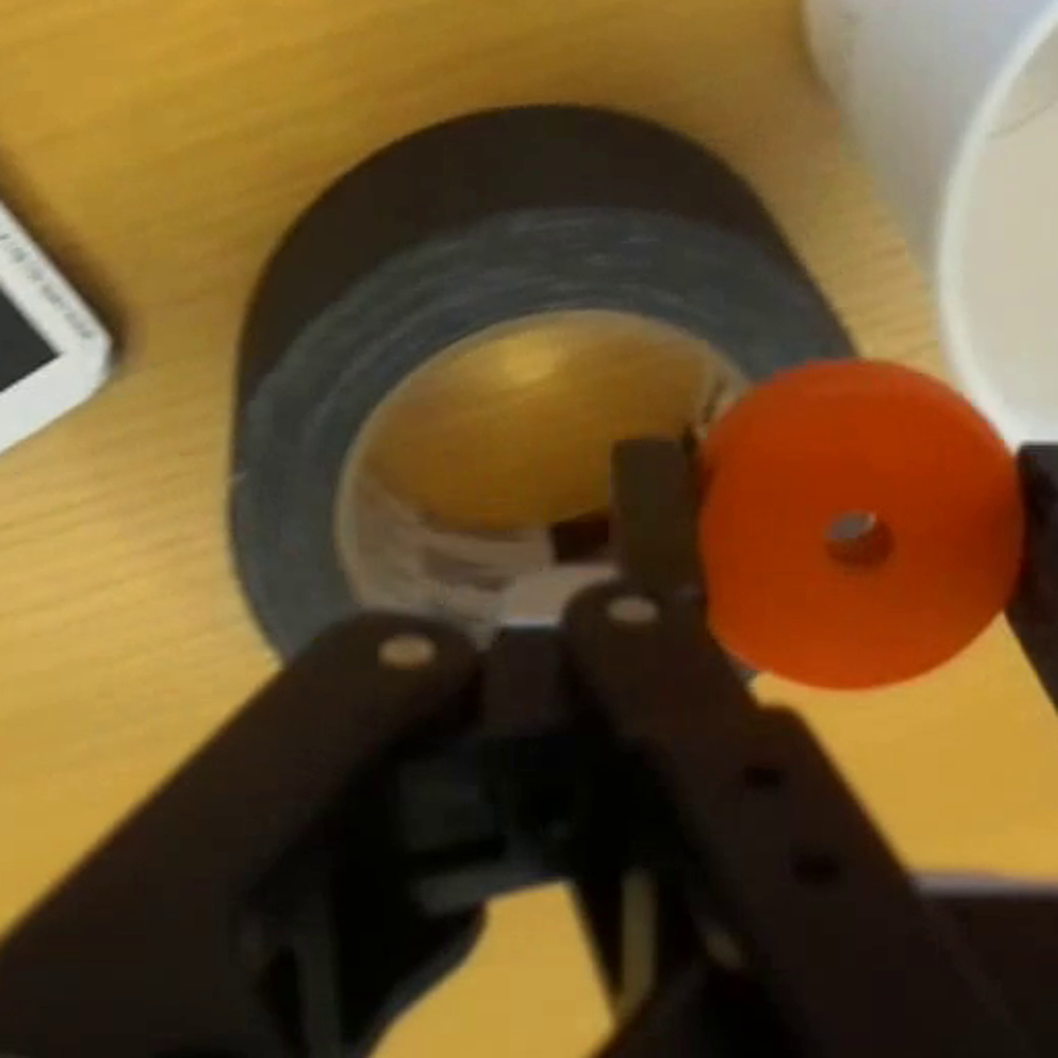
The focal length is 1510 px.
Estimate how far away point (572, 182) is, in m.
0.256
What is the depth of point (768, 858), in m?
0.089
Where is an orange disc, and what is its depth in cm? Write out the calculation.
Location: (861, 615)
Edge pixels: (861, 359), (861, 689)
Size in the image = 689 - 359 = 330 px
True size ≈ 3.6 cm
Depth = focal length × true size / size in the image = 1510 × 3.6 / 330 = 16.5 cm
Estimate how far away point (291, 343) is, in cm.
25.1
